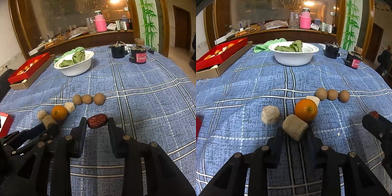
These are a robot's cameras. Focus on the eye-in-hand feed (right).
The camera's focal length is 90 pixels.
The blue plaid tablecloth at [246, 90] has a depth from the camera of 18.2 cm.
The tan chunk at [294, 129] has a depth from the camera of 10.7 cm.
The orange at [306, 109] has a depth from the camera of 12.2 cm.
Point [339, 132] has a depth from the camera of 12.3 cm.
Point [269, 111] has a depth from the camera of 12.7 cm.
